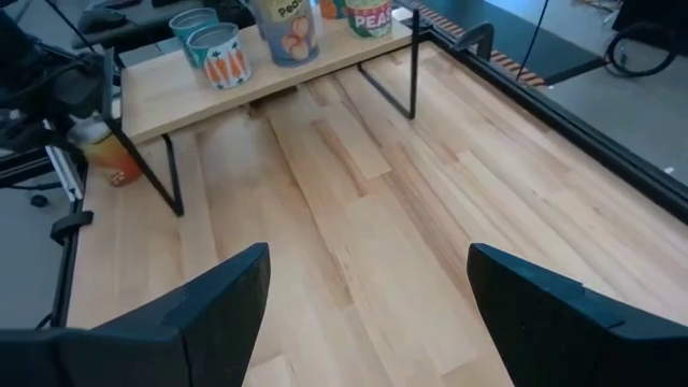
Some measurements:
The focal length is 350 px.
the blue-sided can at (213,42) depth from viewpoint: 43.3 cm
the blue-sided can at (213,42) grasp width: 5.5 cm
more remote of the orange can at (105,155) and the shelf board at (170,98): The orange can
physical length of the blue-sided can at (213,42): 8.0 cm
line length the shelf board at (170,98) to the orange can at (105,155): 16.9 cm
